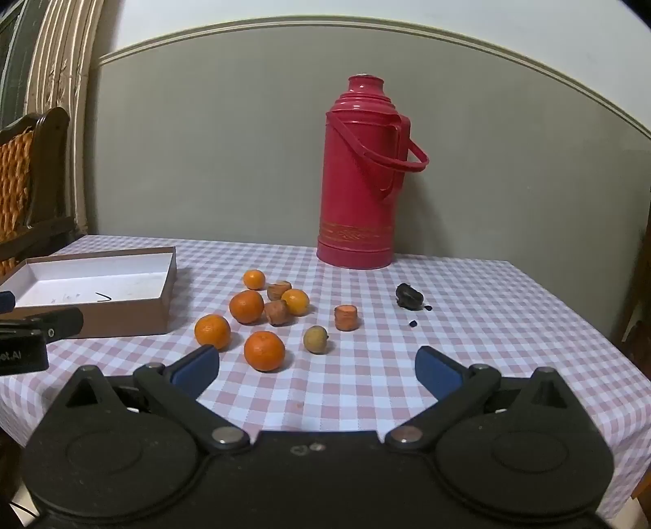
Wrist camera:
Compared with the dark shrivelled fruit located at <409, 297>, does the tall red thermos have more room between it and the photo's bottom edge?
yes

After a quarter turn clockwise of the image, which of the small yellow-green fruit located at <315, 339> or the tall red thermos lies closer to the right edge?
the tall red thermos

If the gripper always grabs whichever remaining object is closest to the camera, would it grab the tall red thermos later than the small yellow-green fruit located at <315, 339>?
yes

